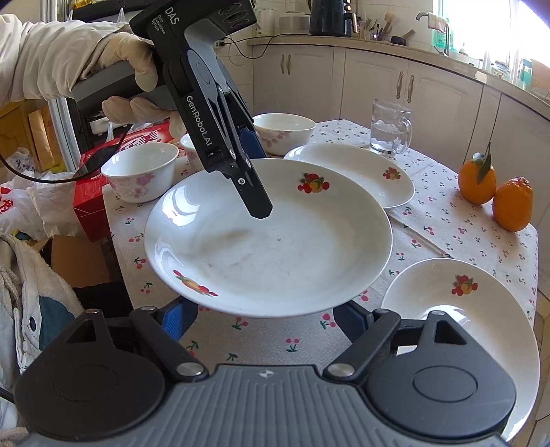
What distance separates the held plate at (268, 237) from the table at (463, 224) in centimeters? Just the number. 30.8
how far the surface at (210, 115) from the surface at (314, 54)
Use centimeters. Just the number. 151.5
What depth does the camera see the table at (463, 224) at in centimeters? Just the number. 29.3
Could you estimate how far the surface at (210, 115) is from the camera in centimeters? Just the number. 13.2
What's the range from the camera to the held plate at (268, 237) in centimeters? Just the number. 18.4
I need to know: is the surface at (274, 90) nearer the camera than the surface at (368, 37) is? no
